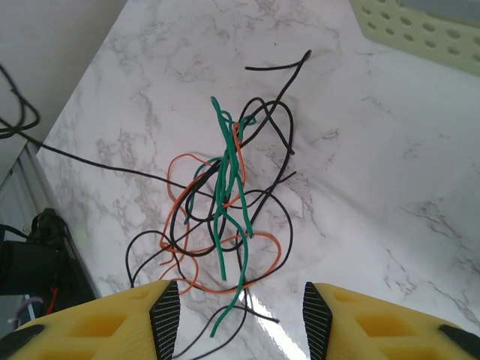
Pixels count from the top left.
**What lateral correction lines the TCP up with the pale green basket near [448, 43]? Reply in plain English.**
Just about 5 inches to the right.

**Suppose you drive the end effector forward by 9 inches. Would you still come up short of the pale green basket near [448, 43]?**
no

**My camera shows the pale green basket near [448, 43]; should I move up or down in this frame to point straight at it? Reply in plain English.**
Up, in its own frame.

